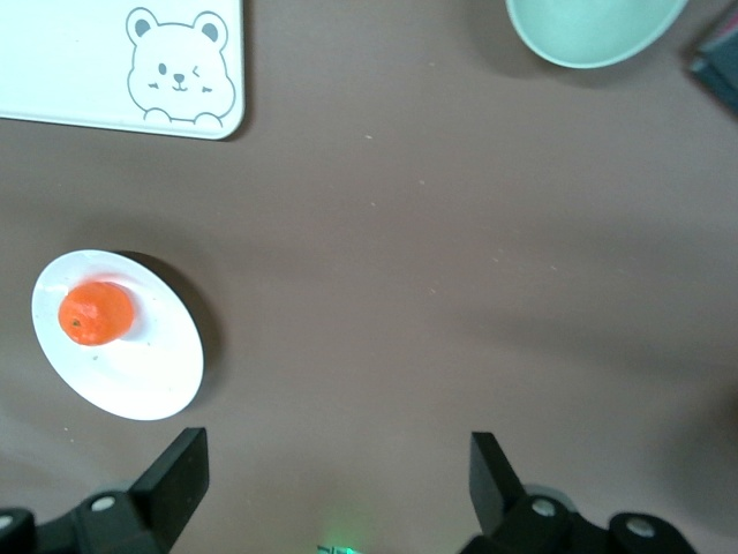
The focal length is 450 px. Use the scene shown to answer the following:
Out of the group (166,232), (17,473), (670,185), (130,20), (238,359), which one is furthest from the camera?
(17,473)

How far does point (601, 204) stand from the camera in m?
0.403

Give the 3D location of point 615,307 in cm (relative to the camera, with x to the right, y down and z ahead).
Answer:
(23.8, 2.8, 43.3)

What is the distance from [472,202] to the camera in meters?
0.425

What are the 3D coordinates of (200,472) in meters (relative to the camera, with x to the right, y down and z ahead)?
(-0.056, 0.063, 0.145)

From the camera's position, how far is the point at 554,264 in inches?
16.93

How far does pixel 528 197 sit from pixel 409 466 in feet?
1.153

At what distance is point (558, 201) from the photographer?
40.9cm

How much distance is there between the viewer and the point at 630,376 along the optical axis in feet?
1.493

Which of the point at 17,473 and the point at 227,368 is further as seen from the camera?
the point at 17,473

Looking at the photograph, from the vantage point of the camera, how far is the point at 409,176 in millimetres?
427

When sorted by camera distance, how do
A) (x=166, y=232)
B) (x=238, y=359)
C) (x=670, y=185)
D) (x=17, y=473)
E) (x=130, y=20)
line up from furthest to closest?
(x=17, y=473), (x=238, y=359), (x=166, y=232), (x=130, y=20), (x=670, y=185)

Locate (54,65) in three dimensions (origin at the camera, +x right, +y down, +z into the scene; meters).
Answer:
(-0.321, -0.216, 0.448)

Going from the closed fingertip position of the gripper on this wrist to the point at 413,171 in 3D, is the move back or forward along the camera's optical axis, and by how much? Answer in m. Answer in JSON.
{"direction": "forward", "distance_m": 0.261}

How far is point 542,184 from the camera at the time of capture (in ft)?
1.334

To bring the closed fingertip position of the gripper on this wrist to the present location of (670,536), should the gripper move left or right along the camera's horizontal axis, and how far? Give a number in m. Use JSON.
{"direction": "right", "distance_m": 0.074}

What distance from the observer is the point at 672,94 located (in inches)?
14.29

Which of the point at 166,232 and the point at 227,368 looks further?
the point at 227,368

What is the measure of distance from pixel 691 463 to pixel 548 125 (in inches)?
15.48

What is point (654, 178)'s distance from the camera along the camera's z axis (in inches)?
15.24

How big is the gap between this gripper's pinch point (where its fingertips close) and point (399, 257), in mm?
308

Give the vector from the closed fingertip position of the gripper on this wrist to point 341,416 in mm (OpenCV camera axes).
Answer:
(-26, 108, 380)

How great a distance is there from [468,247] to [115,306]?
398 mm

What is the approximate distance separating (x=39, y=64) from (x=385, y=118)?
0.360 meters

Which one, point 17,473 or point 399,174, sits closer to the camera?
point 399,174

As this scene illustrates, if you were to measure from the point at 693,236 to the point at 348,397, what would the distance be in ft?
1.274

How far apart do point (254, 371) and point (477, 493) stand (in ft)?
1.469
